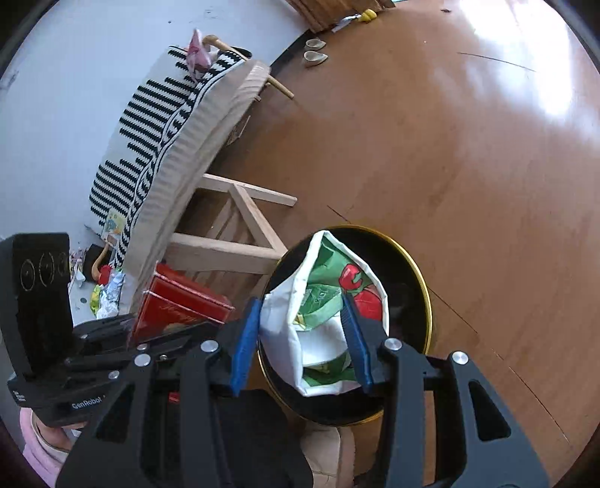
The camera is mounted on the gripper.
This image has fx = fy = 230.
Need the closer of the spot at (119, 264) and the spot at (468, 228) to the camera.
the spot at (468, 228)

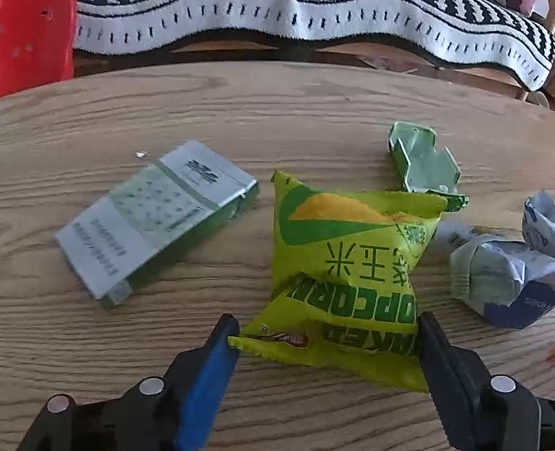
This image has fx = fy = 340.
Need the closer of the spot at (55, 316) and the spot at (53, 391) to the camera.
the spot at (53, 391)

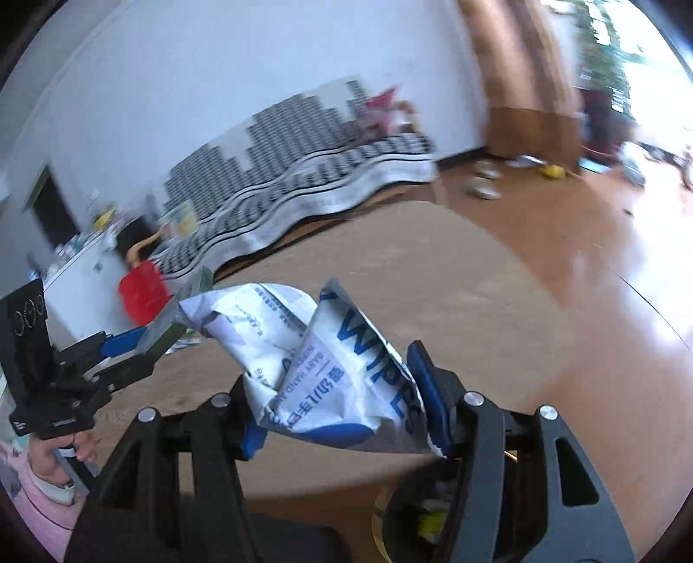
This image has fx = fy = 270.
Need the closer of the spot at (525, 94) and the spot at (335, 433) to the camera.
the spot at (335, 433)

